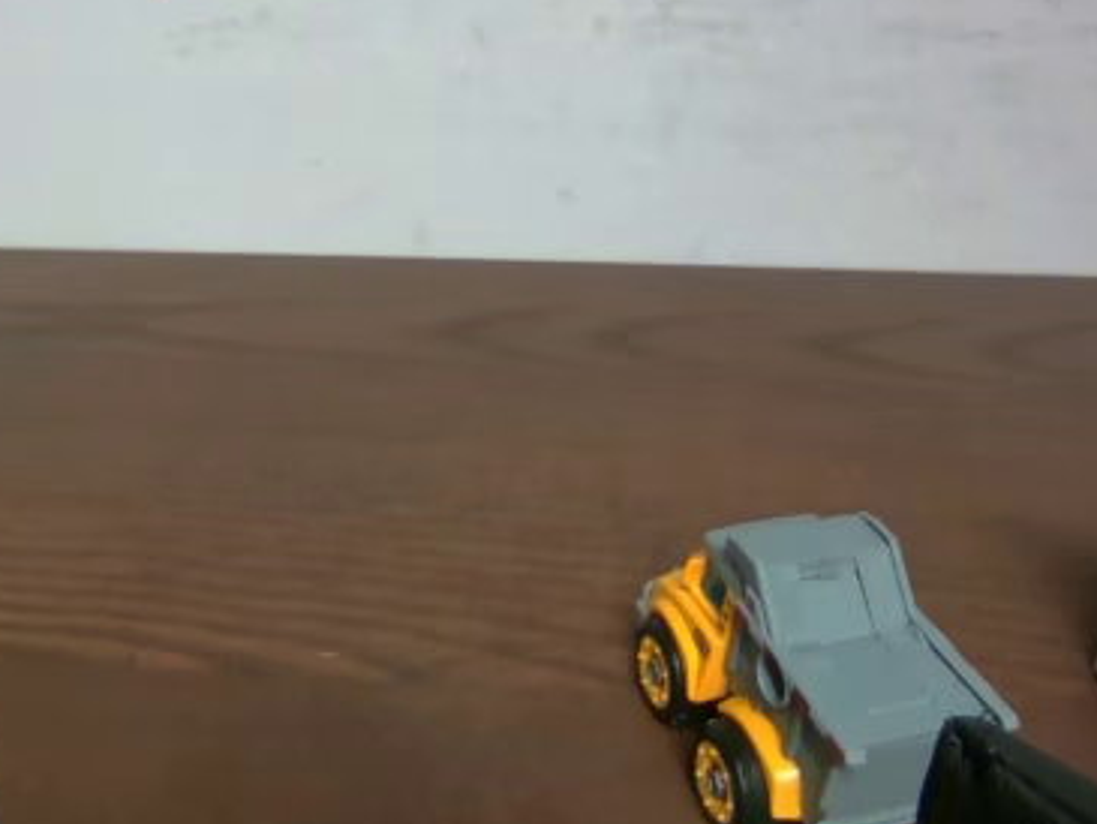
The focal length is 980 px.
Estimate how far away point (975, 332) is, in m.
0.527
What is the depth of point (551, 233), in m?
0.605
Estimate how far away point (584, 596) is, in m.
0.358
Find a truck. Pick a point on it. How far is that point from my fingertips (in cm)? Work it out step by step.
Where the fingertips would meet: pixel (434, 771), depth ≈ 9.5 cm
Truck: pixel (791, 663), depth ≈ 24.7 cm
Forward = object depth − fingertip depth = 24.7 − 9.5 = 15.2 cm
Right of the fingertips ≈ 8.9 cm
Down from the fingertips ≈ 2.6 cm
Total distance = √(forward² + right² + down²) = √(15.2² + 8.9² + 2.6²) = 17.8 cm
